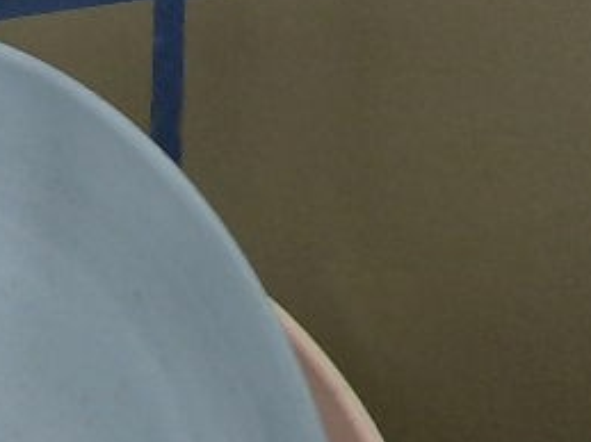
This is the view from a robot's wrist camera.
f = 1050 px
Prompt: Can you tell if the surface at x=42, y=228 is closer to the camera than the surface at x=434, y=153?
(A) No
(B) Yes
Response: (B)

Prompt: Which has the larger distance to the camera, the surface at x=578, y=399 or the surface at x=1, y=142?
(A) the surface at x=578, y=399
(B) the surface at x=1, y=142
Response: (A)

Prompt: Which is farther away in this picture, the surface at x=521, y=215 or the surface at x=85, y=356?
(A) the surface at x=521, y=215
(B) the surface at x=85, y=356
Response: (A)

